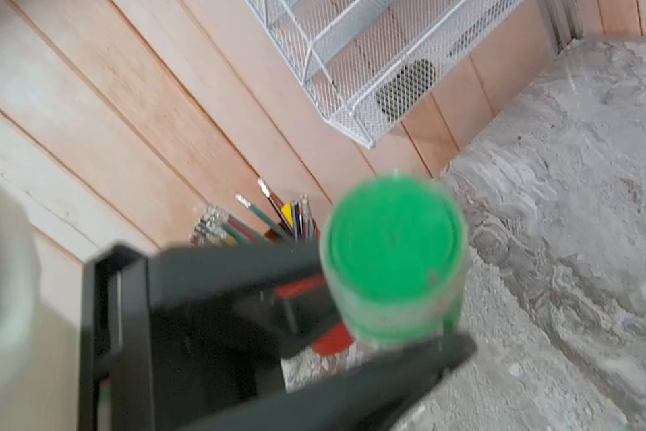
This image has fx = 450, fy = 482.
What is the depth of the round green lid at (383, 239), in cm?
10.2
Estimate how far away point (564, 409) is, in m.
0.34
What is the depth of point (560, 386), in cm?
34.7
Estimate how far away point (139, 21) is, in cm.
45.7
